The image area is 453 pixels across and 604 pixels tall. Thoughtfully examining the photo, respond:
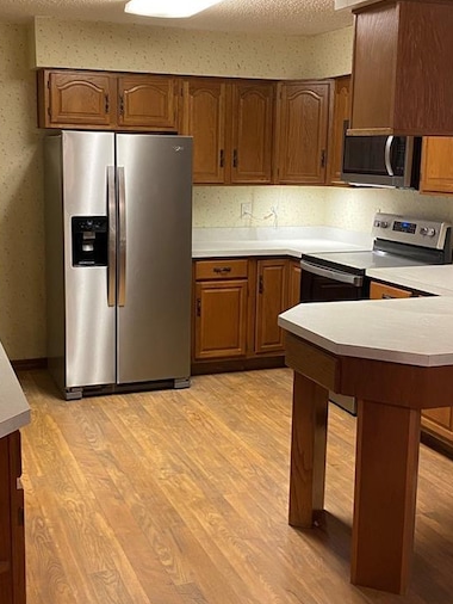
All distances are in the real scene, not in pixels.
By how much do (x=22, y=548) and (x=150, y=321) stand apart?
3.02 metres

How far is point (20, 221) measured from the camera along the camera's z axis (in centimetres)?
530

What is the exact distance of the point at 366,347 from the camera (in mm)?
2607

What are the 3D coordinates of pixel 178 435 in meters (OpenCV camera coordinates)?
(-0.27, 0.75, 4.30)

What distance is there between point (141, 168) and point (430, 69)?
240 cm

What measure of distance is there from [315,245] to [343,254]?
0.68 metres

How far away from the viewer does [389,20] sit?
269 cm

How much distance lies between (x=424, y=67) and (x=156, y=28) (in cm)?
296

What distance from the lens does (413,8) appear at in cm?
264

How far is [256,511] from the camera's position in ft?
11.1

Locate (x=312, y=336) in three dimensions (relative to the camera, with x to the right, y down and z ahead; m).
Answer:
(0.32, 0.12, 2.80)

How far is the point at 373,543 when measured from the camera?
9.17ft

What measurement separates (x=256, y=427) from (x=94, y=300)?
1.31 meters

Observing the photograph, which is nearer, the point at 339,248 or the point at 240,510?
the point at 240,510

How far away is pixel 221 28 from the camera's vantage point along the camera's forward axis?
5218 millimetres

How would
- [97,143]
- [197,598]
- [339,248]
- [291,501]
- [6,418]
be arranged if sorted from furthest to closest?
[339,248], [97,143], [291,501], [197,598], [6,418]

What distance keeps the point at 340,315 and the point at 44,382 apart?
279 cm

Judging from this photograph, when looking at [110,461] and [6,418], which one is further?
[110,461]

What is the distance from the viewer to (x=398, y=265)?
4.61 m

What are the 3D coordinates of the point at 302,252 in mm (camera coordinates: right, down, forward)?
(524, -344, 5259)

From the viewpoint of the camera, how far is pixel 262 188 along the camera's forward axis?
603 cm

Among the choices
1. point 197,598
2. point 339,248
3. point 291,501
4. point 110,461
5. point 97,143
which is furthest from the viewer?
point 339,248

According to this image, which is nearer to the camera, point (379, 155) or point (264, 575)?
point (264, 575)
